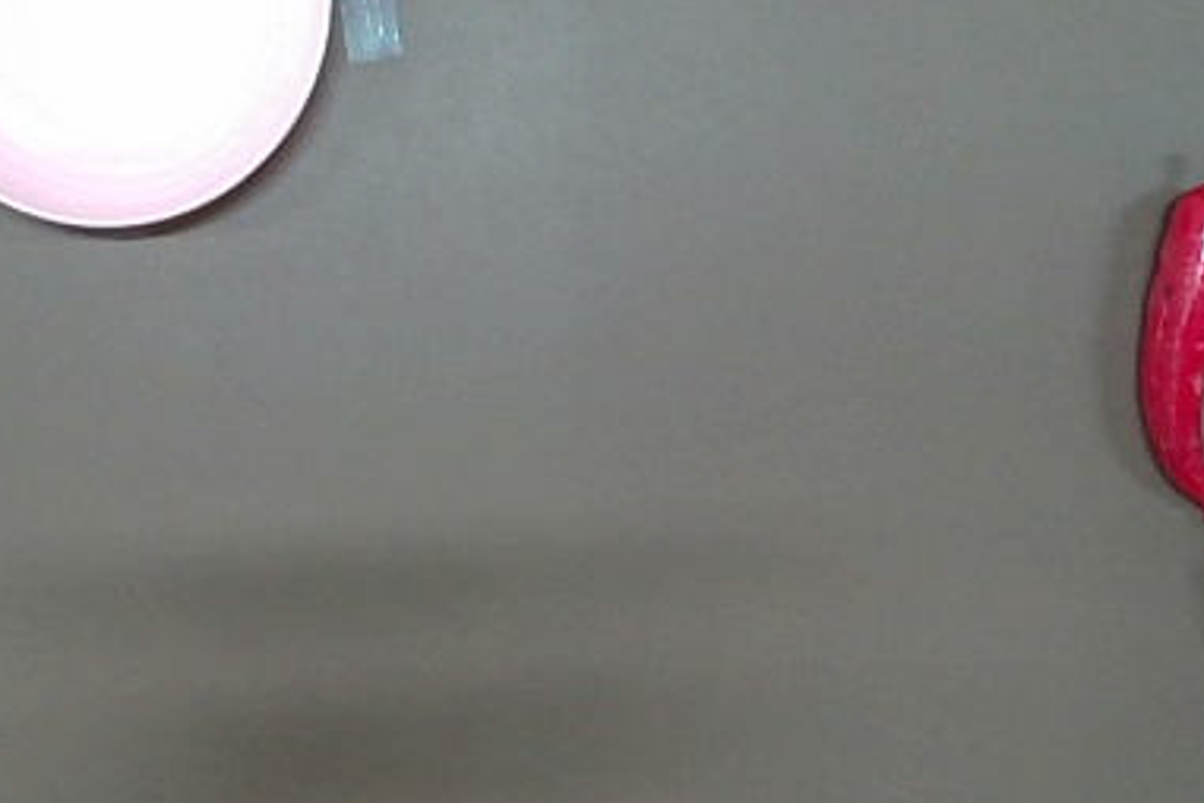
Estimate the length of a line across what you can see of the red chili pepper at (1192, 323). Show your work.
Actual span ~ 14.0 cm
Opposite edges: (1181, 489), (1203, 183)
Span in the image = sqrt((1203 - 1181)**2 + (489 - 183)**2) = 307 px
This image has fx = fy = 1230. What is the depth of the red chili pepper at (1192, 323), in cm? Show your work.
Depth = focal length * actual span / span in the image = 1230 * 14.0 / 307 = 56.1 cm
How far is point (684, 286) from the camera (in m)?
0.56
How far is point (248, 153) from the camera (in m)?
0.53
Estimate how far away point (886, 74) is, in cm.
54.6
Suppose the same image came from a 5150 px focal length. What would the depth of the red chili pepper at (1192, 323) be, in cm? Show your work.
Depth = focal length * actual span / span in the image = 5150 * 14.0 / 307 = 234.9 cm
